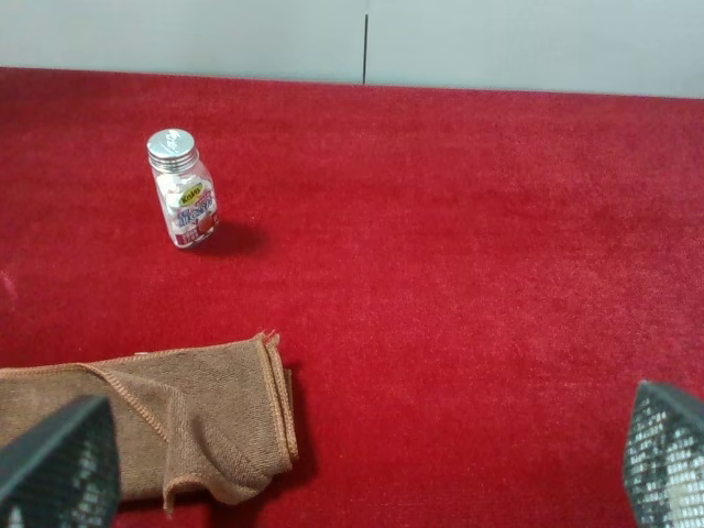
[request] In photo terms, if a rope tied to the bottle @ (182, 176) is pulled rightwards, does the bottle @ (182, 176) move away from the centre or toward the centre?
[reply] toward the centre
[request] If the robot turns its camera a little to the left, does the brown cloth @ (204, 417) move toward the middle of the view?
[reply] yes
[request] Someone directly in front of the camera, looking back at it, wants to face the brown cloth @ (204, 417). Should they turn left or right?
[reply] right
